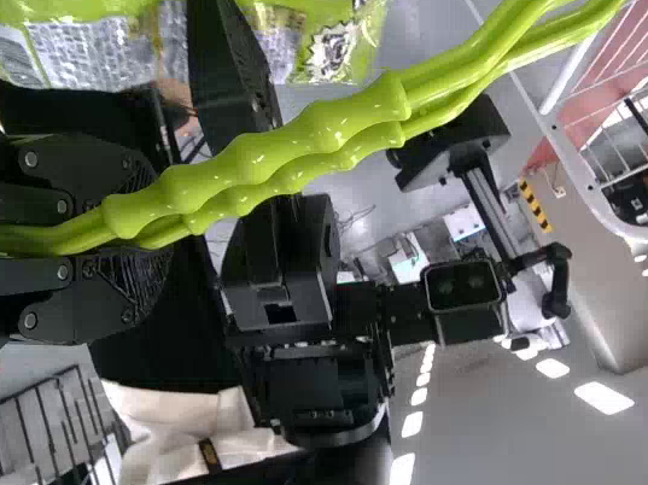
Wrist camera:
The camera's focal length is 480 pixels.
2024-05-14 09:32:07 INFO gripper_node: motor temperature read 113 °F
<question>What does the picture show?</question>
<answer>A black robotic gripper is next to a glossy, wavy green handle-like object, with another robot arm or camera mount, metal racks and ceiling lights in the background.</answer>
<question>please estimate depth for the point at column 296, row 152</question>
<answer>12.0 centimetres</answer>
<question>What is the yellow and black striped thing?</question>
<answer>It looks like a strip of hazard marking.</answer>
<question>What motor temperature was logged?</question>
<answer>The logged motor temperature was 113 °F.</answer>
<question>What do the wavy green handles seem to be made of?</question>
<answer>They seem to be made of smooth, shiny plastic.</answer>
